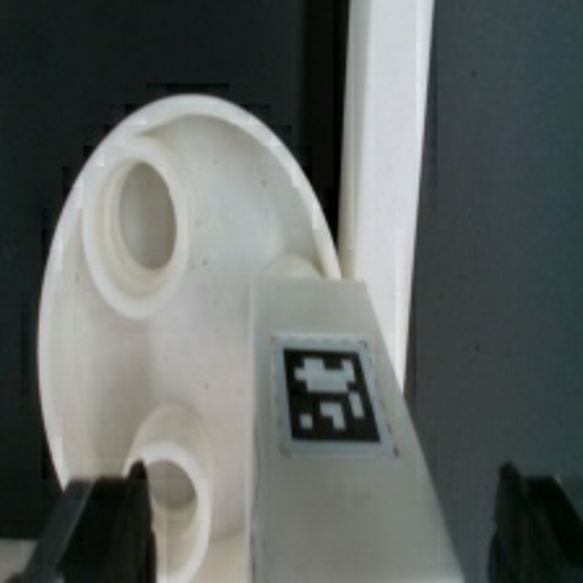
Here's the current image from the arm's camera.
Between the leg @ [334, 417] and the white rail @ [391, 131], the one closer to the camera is the leg.
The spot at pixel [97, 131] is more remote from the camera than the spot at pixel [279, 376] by 5.6 cm.
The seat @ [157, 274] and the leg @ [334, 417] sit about 8.1 cm from each other.
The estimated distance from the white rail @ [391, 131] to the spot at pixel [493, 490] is 11.5 cm.
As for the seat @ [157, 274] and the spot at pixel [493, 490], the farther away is the spot at pixel [493, 490].
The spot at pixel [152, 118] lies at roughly 12.5 cm from the camera.
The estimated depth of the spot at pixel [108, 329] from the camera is 15.1 cm.
